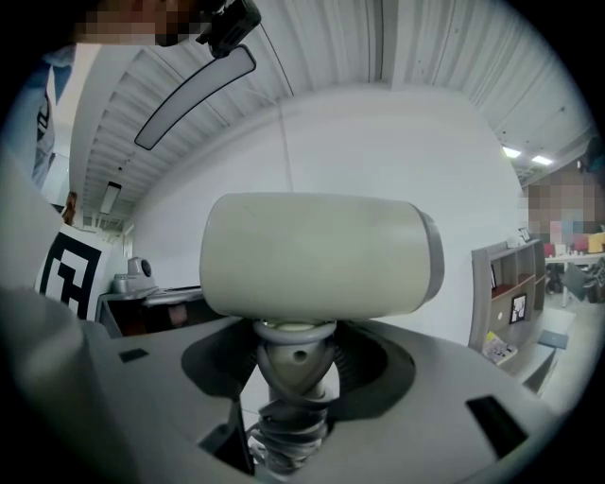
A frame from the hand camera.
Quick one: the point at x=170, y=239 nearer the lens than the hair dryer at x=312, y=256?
no
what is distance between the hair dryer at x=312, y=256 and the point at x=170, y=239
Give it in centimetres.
approximately 179.1 centimetres
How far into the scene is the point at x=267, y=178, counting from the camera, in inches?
approximately 36.7 inches
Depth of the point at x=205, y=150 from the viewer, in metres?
approximately 1.231 metres
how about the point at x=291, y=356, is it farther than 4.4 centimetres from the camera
yes
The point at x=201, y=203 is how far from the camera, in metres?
approximately 1.097 metres
